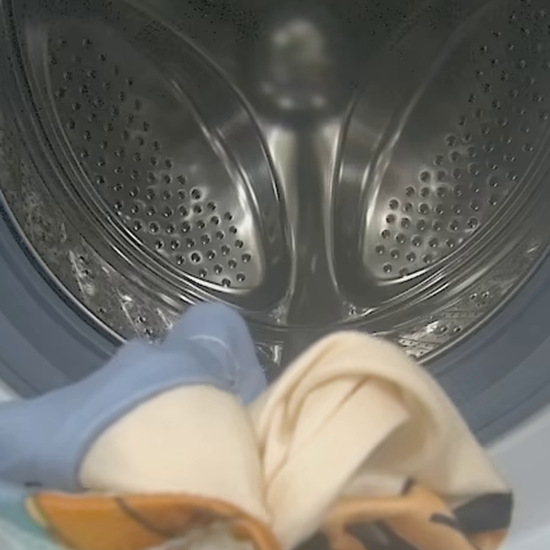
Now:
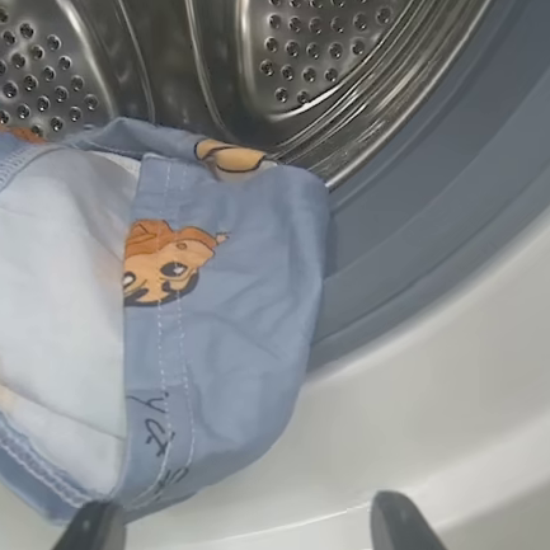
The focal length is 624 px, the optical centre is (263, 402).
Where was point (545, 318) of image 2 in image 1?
[542, 467]
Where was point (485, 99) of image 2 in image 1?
[514, 342]
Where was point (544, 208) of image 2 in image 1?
[542, 406]
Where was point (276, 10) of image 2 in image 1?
[392, 211]
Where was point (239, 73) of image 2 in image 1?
[358, 249]
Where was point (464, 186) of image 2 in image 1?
[496, 388]
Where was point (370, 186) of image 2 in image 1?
[444, 373]
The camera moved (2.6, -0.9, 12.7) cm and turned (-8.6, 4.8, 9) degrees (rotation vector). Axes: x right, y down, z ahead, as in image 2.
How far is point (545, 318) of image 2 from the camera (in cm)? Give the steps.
In image 1: (542, 467)
Lens distortion: small
With the camera's turn undone = (542, 467) rotated by (8.6, -4.8, -9) degrees = (481, 334)
Parallax in x = 481 - 545 = -64 px
Pixels from centre = 481 - 263 = 218 px
Depth = (focal length * move right - pixels from centre * move ahead) / parallax = (624 * 2.6 - 218 * 12.7) / (-64) = (1622.4 - 2768.6) / (-64) = -1146.2 / (-64) = 17.9 cm
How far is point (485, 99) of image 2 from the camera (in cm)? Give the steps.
In image 1: (514, 342)
Lens distortion: too large to triangulate
Depth ≈ 15.4 cm
